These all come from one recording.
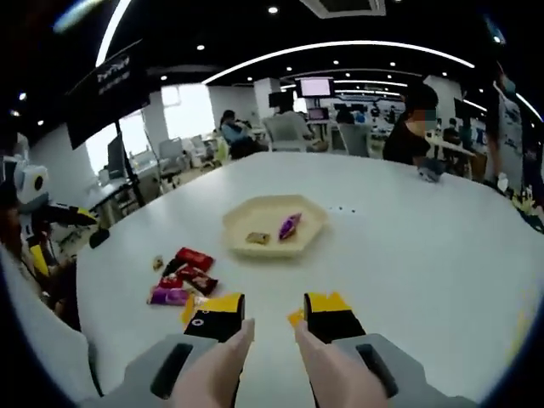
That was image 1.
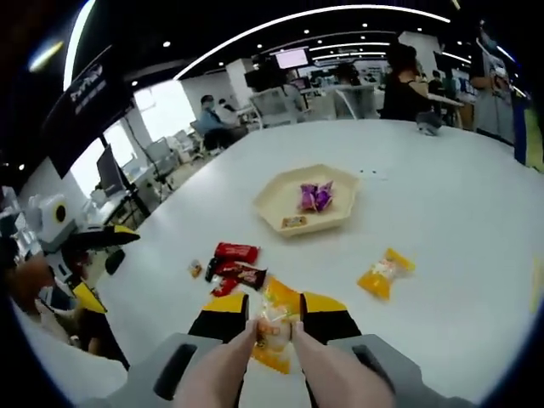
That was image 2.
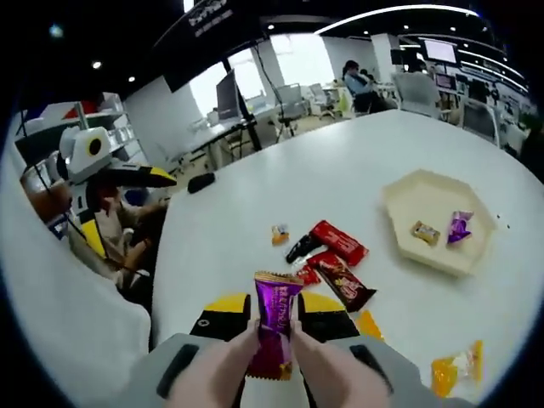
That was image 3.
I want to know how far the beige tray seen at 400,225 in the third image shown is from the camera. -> About 21.0 centimeters from the camera.
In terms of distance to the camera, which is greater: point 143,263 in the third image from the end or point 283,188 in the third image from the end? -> Point 283,188 in the third image from the end, by depth.
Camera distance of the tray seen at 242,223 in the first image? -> 40.0 centimeters or so.
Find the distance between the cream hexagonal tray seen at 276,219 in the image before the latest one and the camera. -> Roughly 34.7 centimeters from the viewpoint.
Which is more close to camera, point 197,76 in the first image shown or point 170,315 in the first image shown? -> Point 170,315 in the first image shown is nearer the lens.
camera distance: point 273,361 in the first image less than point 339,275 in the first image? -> yep
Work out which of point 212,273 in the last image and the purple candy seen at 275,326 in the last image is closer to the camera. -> The nearer one is the purple candy seen at 275,326 in the last image.
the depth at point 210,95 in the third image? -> Roughly 344.6 centimeters.
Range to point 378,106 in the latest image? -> 179.4 centimeters.
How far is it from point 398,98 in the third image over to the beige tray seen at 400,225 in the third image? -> Just about 186.7 centimeters.
